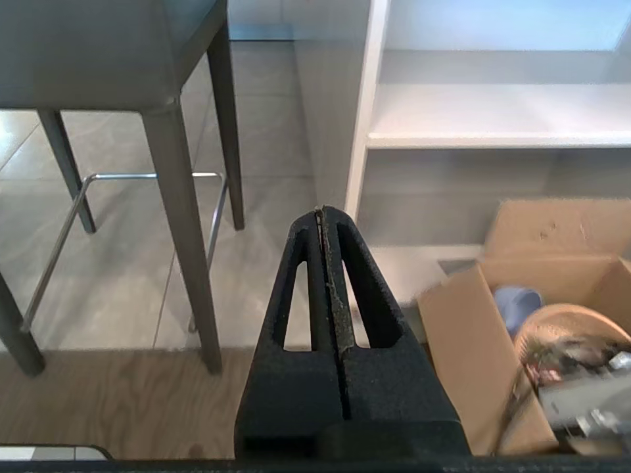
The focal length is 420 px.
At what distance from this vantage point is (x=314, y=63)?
112.2 centimetres

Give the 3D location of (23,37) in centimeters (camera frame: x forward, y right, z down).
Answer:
(40.5, -29.5, -20.1)

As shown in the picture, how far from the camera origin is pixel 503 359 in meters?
0.632

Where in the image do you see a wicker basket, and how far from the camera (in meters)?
[561,328], 0.761 meters

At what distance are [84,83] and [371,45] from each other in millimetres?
323

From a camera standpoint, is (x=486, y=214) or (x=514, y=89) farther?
(x=486, y=214)

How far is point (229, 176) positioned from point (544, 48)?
0.718 metres

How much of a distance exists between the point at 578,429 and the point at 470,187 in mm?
635

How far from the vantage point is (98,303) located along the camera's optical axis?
36.66 inches

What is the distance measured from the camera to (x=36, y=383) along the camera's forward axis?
782 millimetres

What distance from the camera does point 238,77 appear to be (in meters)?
1.882

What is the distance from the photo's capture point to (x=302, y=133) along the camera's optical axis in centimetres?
154.3

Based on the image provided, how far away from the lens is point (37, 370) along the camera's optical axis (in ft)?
2.585

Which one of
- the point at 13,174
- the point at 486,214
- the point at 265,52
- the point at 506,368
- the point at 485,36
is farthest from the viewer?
the point at 265,52

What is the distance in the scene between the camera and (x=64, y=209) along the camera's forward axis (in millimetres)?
1164

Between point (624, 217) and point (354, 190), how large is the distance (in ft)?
1.494

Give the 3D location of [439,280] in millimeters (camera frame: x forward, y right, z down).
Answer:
(873, 247, 89)

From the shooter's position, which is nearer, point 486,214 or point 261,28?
point 486,214
